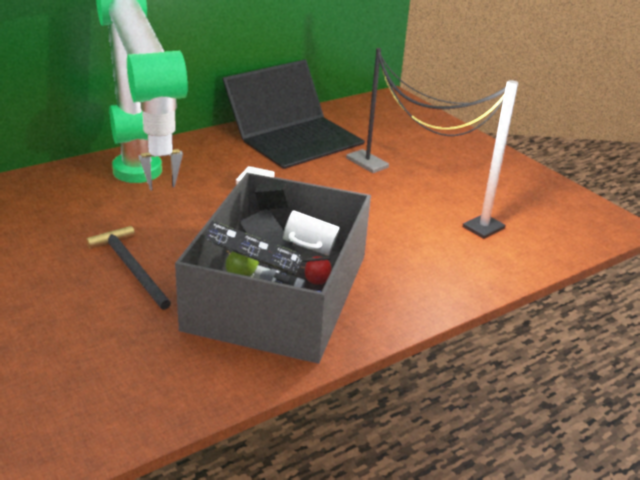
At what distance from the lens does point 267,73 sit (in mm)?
2407

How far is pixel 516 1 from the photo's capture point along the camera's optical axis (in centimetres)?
428.7

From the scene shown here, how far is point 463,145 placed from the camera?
241.4cm

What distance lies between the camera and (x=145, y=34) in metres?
1.73

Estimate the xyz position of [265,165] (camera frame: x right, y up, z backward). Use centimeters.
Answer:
(-15.6, 21.3, -223.0)

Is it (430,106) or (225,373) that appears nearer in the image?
(225,373)

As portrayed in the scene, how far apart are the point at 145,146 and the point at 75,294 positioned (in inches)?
21.62

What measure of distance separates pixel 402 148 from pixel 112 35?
0.91m

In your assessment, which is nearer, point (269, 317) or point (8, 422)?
point (8, 422)

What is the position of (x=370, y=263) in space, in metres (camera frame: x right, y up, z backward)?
(0.119, -0.056, -1.846)

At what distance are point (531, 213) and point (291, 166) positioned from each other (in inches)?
26.62

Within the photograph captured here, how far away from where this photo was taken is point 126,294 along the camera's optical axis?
5.557ft

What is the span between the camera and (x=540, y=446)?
262.7 cm

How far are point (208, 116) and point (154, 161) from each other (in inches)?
12.99

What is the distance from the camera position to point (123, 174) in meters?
2.09

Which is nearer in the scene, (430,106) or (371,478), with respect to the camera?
(430,106)

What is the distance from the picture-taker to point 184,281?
1.53 m
